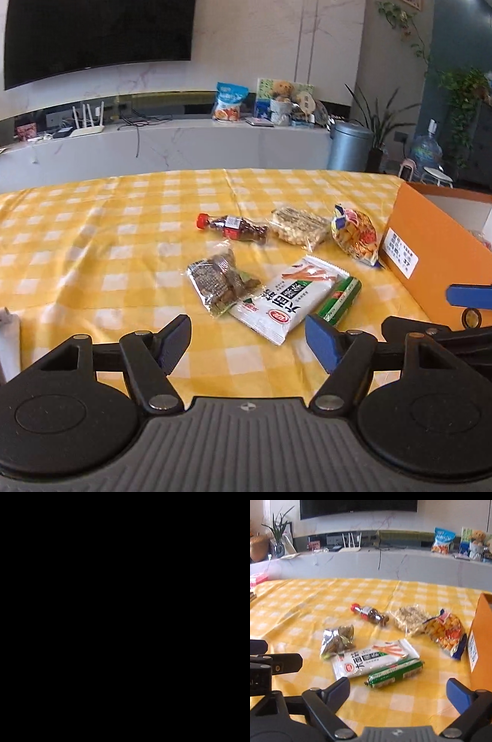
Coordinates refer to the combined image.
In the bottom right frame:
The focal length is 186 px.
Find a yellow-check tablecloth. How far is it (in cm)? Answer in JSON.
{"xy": [298, 608], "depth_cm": 42.6}
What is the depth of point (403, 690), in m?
0.251
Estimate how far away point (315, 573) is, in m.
1.611
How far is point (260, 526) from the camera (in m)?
1.488
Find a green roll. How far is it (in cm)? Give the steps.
Pixel: (397, 673)
Edge pixels: (365, 683), (423, 663)
Size in the image = √((423 − 365)² + (683 − 663)²) = 61 px
True size ≈ 9.0 cm
Distance from the camera = focal length × true size / size in the image = 186 × 9.0 / 61 = 27.4 cm
